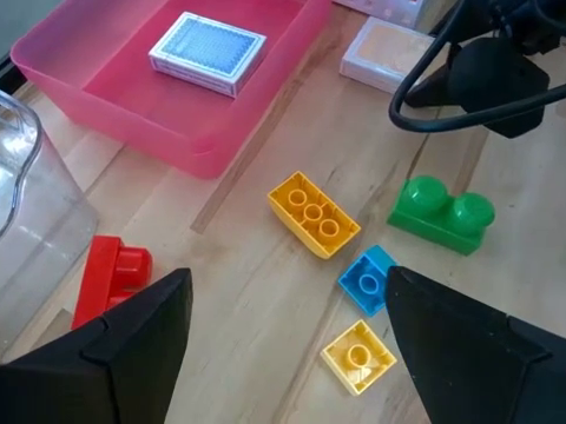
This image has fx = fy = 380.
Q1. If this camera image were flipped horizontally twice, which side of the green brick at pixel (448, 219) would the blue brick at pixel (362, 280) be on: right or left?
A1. Left.

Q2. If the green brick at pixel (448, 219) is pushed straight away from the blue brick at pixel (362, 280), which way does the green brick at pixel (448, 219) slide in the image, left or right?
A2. Right.

